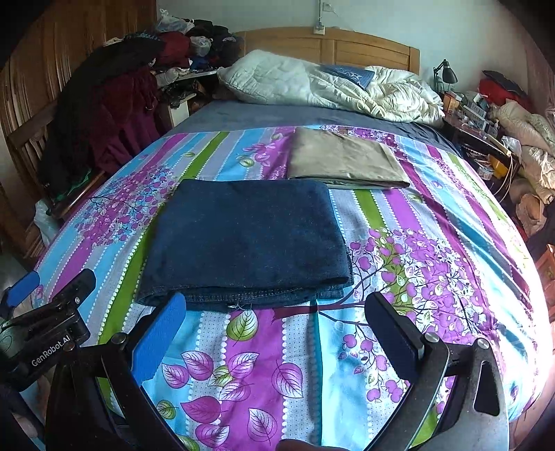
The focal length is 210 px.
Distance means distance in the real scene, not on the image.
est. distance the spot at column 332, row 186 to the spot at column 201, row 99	47.4 in
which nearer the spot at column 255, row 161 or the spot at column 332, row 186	the spot at column 332, row 186
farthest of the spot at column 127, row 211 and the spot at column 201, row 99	the spot at column 201, row 99
